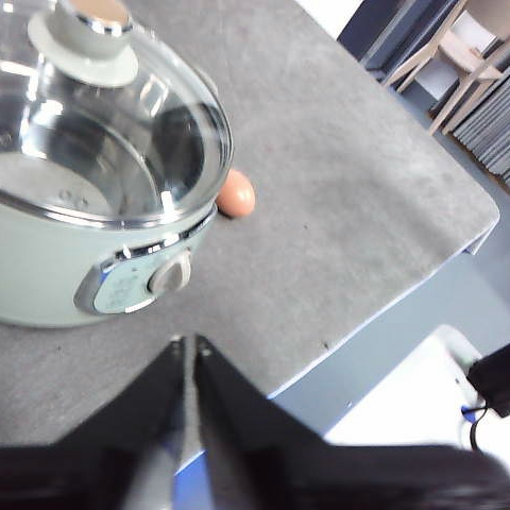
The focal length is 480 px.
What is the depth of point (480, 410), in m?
0.502
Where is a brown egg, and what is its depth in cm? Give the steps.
Pixel: (236, 201)
Opposite edges: (229, 216), (247, 179)
Size in the image = sqrt((247 - 229)^2 + (216 - 179)^2) = 41 px
Physical size ≈ 4.7 cm
Depth = focal length * physical size / size in the image = 480 * 4.7 / 41 = 55.0 cm
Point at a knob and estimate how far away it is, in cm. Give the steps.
Pixel: (172, 276)
Opposite edges: (148, 290), (190, 264)
Size in the image = sqrt((190 - 148)^2 + (290 - 264)^2) = 49 px
Physical size ≈ 3.4 cm
Depth = focal length * physical size / size in the image = 480 * 3.4 / 49 = 33.3 cm
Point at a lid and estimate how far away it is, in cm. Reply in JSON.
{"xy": [16, 106], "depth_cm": 40.4}
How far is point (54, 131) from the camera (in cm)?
42.9
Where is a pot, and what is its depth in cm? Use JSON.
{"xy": [47, 153], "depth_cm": 44.7}
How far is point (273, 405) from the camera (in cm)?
9.2
